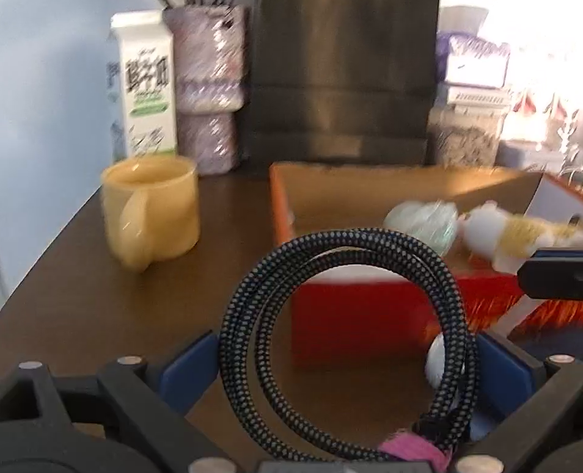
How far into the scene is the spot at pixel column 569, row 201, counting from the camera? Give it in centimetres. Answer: It's 43.8 centimetres away.
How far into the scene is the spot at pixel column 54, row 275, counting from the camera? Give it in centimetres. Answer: It's 39.3 centimetres away.
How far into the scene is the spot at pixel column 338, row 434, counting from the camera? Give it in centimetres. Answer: It's 24.5 centimetres away.
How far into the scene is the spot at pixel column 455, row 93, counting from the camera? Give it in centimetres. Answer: It's 56.7 centimetres away.
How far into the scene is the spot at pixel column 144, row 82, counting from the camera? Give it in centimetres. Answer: It's 53.4 centimetres away.
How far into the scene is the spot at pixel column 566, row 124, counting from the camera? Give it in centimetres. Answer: It's 69.3 centimetres away.
